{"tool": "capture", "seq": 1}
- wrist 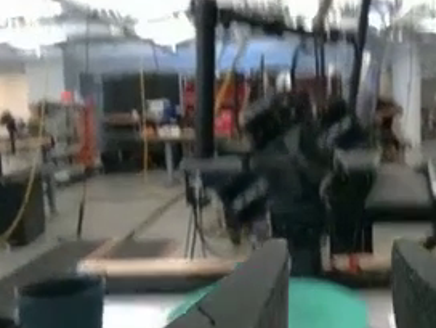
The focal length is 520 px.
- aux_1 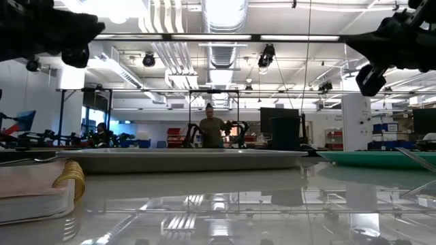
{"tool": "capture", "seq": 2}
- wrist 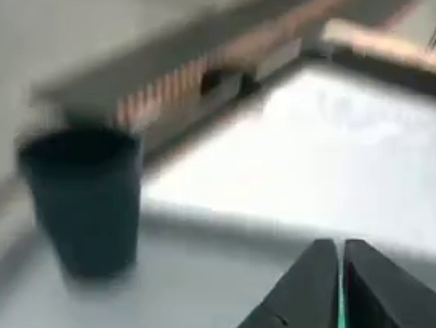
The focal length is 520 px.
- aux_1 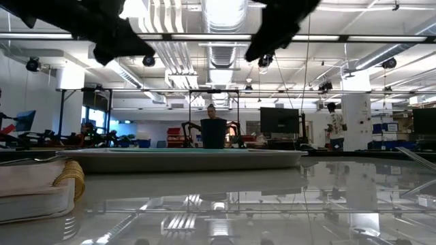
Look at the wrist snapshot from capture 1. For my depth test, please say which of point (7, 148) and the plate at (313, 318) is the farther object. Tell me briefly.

Farther: point (7, 148)

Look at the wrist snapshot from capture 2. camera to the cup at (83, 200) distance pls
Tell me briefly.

Around 0.35 meters.

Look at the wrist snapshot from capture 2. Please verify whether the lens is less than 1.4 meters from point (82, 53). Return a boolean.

false

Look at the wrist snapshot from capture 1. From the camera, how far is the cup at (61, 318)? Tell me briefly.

Around 0.51 meters.

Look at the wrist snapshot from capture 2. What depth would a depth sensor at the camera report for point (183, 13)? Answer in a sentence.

That's 3.47 meters.

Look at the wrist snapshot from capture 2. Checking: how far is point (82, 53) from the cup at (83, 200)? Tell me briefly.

Somewhere around 2.69 meters.

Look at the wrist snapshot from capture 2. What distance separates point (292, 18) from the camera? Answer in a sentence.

Point (292, 18) sits about 3.36 meters away.

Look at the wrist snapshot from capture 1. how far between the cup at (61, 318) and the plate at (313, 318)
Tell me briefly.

About 0.25 meters.

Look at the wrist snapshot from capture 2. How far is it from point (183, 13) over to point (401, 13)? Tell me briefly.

~1.46 meters

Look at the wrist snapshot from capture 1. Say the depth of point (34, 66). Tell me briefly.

Around 4.80 meters.

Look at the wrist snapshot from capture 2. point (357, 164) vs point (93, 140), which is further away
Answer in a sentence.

Point (357, 164) is further away.

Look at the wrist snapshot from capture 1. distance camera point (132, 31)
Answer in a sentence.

It's 4.74 meters away.

